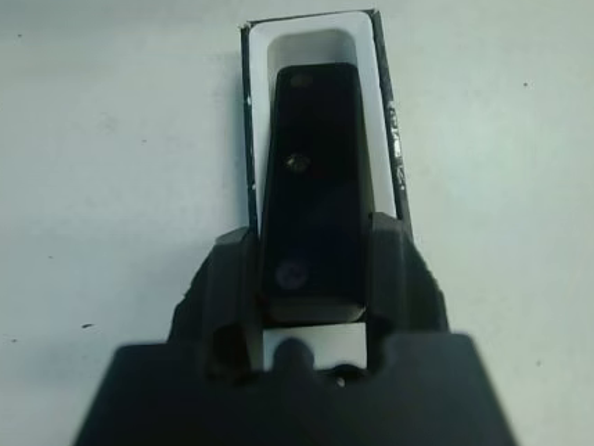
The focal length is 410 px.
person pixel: person not visible
white-lined box pixel: (319, 36)
pixel (488, 68) to pixel (87, 364) dist (inches): 7.3
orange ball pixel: not found
measured depth of pixel (561, 245) (inches): 5.7
